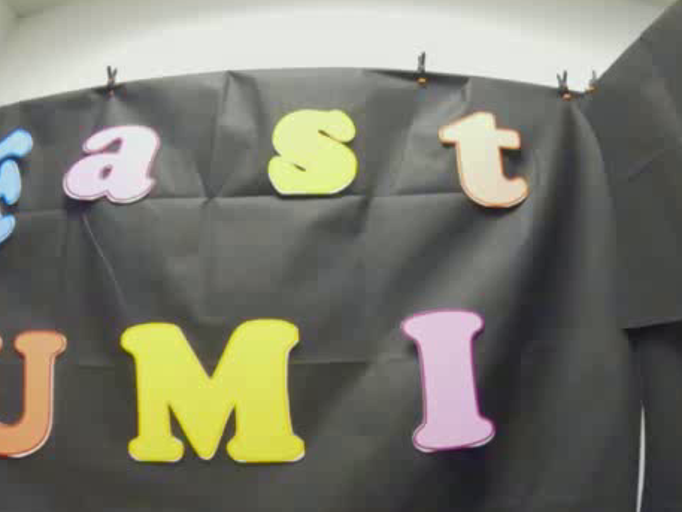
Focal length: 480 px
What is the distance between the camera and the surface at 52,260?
About 93.5 centimetres
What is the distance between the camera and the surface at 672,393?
About 67.7 centimetres
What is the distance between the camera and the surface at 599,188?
About 98.9 centimetres
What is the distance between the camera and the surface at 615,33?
About 132.1 centimetres
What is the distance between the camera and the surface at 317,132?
About 111.5 centimetres
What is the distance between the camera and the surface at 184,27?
About 131.3 centimetres
